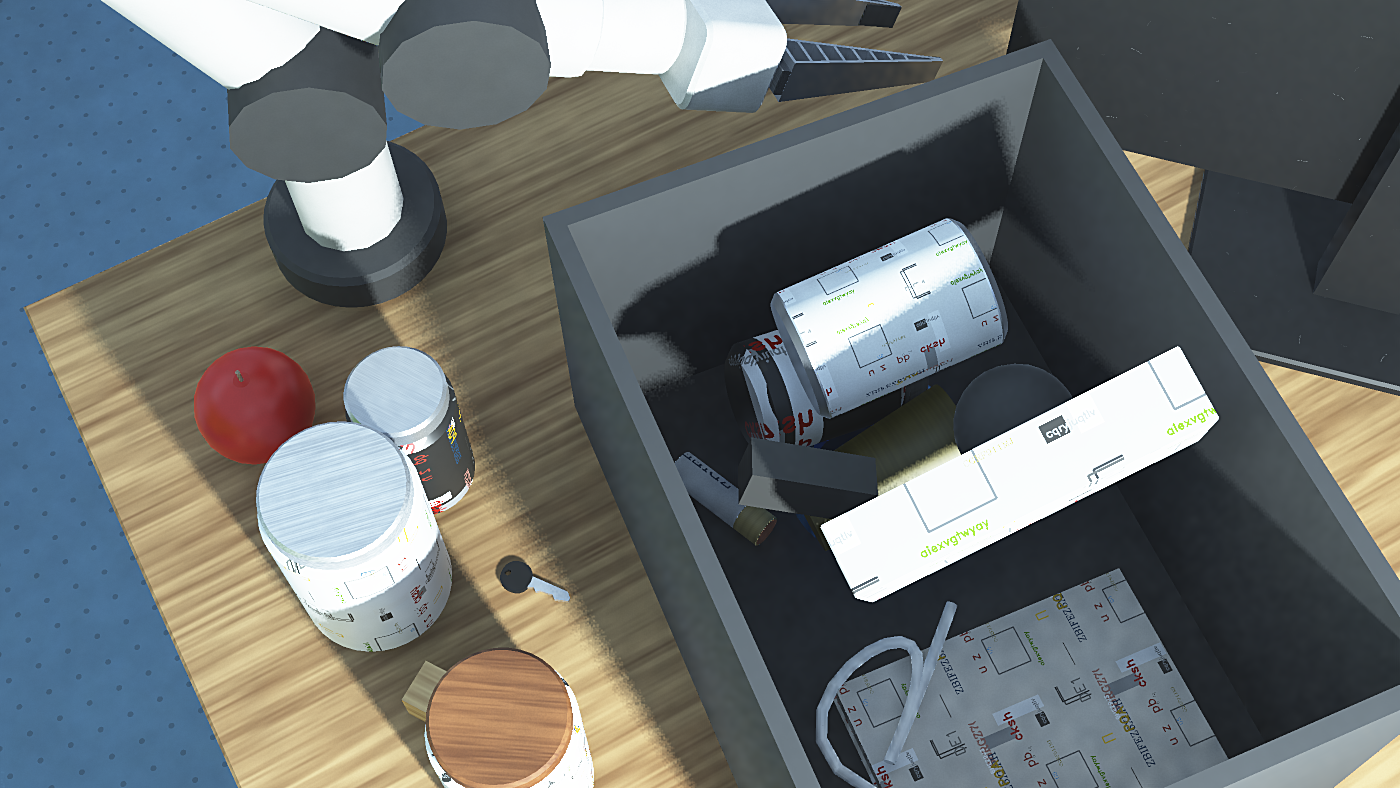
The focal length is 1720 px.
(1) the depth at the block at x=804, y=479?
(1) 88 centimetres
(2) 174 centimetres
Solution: 1
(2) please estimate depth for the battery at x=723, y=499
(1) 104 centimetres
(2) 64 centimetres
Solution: 1
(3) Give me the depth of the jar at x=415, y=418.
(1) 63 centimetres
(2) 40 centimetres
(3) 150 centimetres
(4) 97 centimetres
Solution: 4
